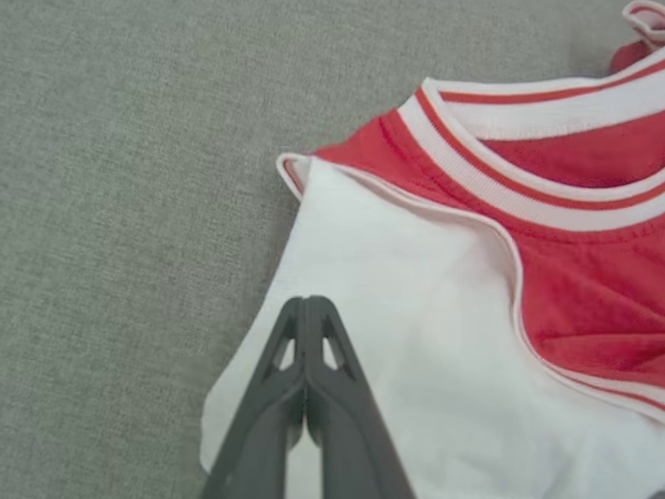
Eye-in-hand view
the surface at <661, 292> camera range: 16 centimetres
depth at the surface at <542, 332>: 15 centimetres
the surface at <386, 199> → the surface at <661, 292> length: 10 centimetres
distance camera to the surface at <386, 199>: 15 centimetres
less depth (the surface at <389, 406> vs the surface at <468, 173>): the surface at <389, 406>
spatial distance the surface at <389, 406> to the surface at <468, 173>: 8 centimetres
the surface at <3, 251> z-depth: 13 centimetres
